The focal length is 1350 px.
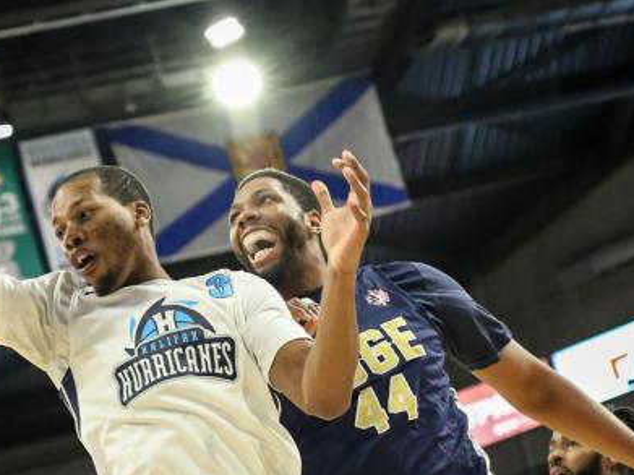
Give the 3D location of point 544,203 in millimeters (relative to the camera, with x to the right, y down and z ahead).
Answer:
(3106, -464, 18691)

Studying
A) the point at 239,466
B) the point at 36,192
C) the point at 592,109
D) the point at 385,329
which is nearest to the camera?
the point at 239,466

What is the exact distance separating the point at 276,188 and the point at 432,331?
0.66m

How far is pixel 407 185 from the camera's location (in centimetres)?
1714

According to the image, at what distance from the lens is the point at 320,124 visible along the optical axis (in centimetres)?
1251

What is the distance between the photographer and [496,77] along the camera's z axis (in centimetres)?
1589

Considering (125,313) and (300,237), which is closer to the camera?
(125,313)

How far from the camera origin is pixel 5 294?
3256 millimetres

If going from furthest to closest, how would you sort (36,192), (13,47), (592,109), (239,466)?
1. (592,109)
2. (13,47)
3. (36,192)
4. (239,466)

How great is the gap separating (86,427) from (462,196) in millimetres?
15685

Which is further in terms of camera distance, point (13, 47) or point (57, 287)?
point (13, 47)

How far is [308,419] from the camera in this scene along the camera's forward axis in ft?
13.1

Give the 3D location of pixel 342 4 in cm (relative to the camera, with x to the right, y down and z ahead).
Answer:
(25, -227, 1325)

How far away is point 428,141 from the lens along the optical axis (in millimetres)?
16743

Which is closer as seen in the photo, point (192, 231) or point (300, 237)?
point (300, 237)

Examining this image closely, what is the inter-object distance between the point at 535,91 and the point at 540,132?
104 inches

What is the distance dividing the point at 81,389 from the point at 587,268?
48.5 feet

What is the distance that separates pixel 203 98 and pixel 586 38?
16.9 feet

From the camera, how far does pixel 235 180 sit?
1220 cm

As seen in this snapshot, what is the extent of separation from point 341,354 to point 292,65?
416 inches

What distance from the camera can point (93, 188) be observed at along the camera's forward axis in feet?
11.2

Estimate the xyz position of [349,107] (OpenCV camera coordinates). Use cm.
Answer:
(30, -121, 1266)

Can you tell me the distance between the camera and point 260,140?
484 inches
